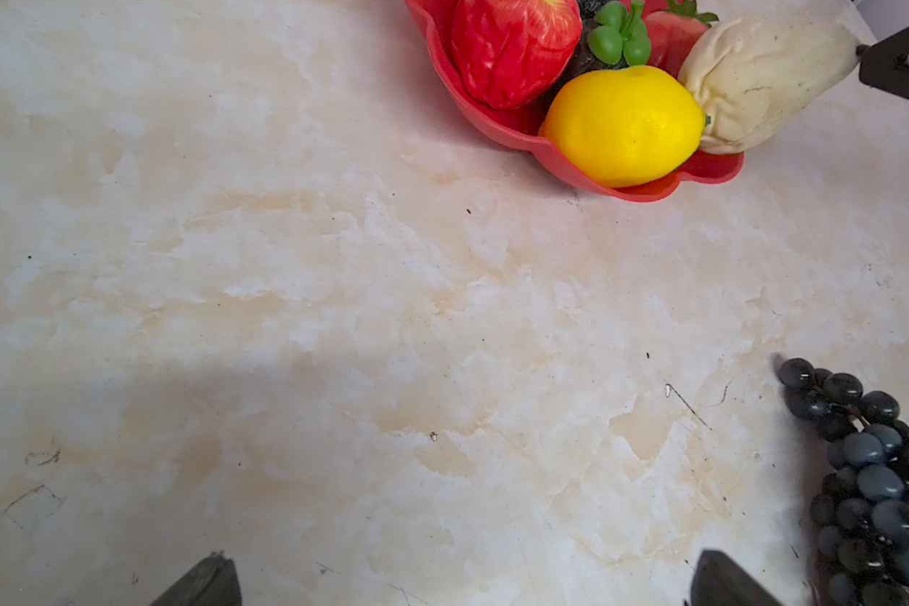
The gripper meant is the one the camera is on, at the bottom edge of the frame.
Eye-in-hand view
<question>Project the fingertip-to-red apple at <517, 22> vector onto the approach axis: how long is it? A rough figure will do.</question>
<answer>23cm.</answer>
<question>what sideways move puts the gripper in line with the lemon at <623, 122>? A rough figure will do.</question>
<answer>Right 8cm.</answer>
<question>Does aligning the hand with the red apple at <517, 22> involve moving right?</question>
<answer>Yes.</answer>
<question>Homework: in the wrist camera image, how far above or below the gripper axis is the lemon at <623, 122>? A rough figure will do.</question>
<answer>Up 6cm.</answer>
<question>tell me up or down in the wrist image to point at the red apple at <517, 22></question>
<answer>Up.</answer>
